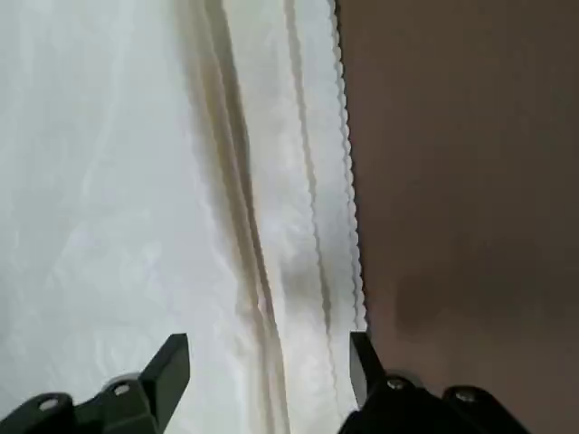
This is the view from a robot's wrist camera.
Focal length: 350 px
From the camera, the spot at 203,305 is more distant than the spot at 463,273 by 2.1 inches.
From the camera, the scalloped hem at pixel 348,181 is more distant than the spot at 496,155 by 0.9 inches.
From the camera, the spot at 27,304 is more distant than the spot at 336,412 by 3.3 inches.
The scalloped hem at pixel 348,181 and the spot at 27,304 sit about 10.4 inches from each other.
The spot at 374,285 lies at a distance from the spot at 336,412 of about 2.9 inches.
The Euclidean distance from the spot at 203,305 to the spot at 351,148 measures 4.8 inches.
